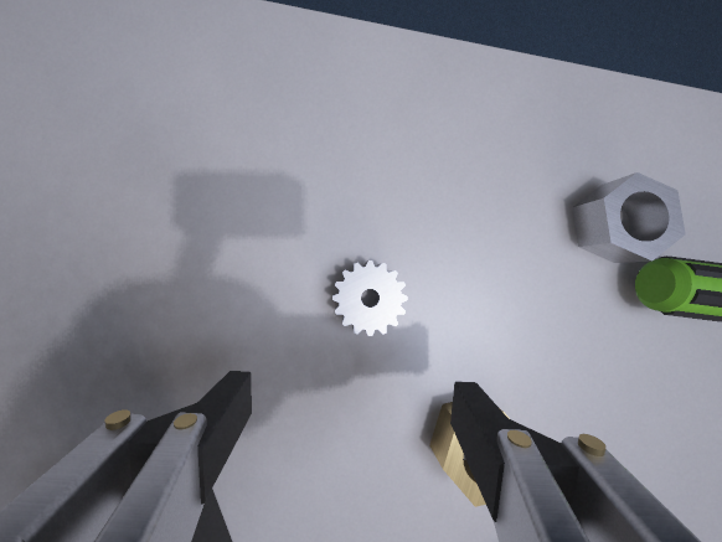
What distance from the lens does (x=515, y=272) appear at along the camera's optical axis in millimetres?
143

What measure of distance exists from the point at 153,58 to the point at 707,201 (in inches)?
10.49

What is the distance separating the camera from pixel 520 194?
0.472ft

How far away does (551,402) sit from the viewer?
143 mm

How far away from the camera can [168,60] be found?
0.430 feet

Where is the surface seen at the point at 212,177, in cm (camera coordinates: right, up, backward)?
(-6.7, 4.2, -13.2)

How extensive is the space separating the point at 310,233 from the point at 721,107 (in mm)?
207

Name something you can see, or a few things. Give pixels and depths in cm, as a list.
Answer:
- nut [643, 213]: 14.1 cm
- gear [385, 298]: 12.3 cm

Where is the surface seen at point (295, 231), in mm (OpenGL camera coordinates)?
(-30, 18, -134)

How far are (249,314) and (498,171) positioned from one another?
0.130 meters

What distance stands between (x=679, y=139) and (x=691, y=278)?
75 millimetres

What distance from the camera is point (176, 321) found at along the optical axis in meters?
0.129

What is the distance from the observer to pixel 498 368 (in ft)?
0.463

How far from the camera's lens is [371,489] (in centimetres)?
13.5

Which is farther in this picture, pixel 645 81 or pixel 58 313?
pixel 645 81

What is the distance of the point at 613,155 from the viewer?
0.149m
